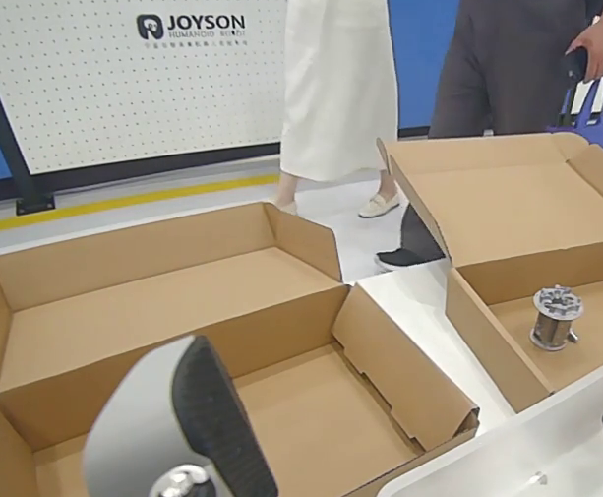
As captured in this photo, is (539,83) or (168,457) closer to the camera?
(168,457)

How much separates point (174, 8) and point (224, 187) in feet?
2.10

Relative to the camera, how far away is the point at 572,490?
0.34 m

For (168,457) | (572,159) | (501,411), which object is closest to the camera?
(168,457)

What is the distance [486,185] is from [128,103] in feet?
5.95

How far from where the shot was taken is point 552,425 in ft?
1.10

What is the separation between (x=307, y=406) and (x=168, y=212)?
1683 millimetres

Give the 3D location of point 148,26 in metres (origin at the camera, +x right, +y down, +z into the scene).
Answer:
(-0.532, -0.784, 2.056)

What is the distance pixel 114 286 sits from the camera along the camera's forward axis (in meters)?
0.62

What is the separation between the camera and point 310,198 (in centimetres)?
209.8

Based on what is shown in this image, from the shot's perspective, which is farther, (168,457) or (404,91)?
(404,91)

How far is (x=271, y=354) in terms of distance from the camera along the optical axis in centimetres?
50.7

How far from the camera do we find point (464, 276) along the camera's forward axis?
0.54 m

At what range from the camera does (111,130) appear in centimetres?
219.2

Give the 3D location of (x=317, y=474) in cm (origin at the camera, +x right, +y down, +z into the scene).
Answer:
(0.8, 19.2, 38.9)

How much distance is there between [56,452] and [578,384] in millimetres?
452

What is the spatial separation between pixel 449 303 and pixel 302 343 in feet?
0.58

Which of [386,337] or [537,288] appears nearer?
[386,337]

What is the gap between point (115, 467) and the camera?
0.09m

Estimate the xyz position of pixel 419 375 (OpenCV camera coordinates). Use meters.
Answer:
(0.102, 0.111, 0.406)

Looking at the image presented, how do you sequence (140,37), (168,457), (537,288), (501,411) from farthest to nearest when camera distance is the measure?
(140,37), (537,288), (501,411), (168,457)

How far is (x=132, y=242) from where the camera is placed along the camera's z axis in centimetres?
63.1

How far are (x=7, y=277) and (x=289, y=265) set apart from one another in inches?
11.97
